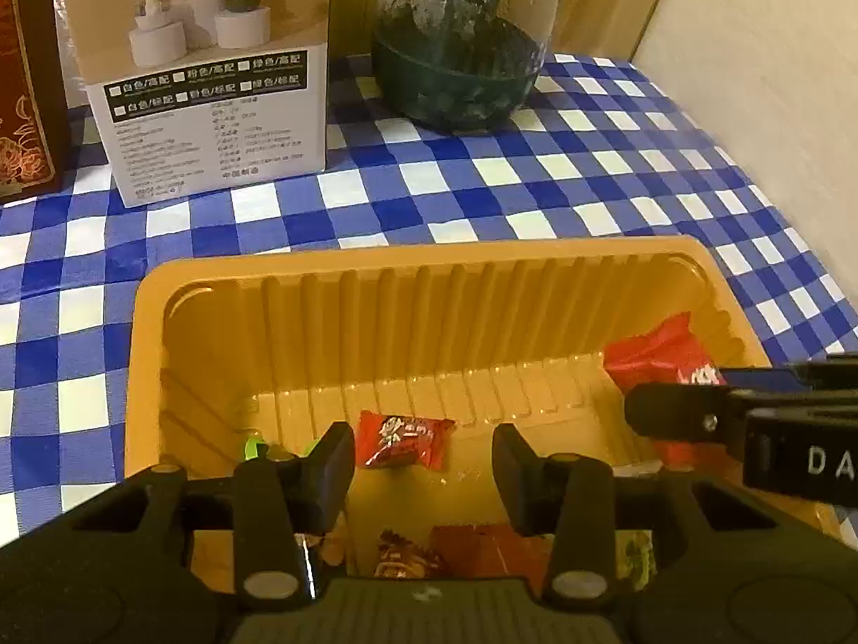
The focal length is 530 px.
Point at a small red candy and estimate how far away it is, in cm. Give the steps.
Pixel: (405, 439)
Endpoints: (400, 467), (406, 416)
Size in the image = √((406 - 400)² + (467 - 416)²) = 51 px
True size ≈ 2.3 cm
Distance = focal length × true size / size in the image = 530 × 2.3 / 51 = 23.9 cm
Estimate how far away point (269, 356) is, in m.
0.22
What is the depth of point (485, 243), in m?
0.23
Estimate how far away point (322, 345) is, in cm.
22.8
